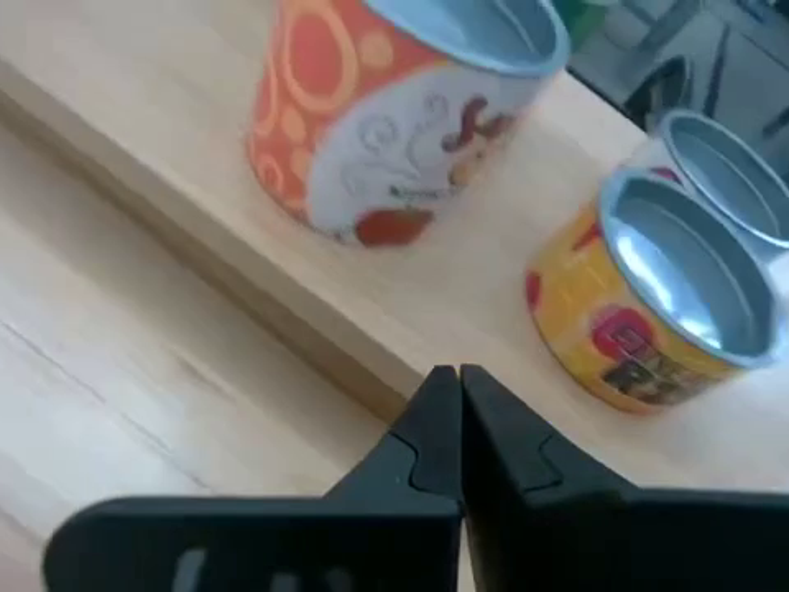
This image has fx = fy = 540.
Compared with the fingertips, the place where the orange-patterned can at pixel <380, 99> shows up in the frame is higher.
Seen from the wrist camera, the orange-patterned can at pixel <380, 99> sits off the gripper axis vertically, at 0.055m up.
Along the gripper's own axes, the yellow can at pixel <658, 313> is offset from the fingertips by 0.052m right, 0.007m up and 0.023m forward.
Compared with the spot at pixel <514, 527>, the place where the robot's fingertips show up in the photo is higher.
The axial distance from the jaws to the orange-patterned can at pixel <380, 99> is 0.015m.
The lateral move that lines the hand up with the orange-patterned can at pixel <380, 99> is 0.014m left.
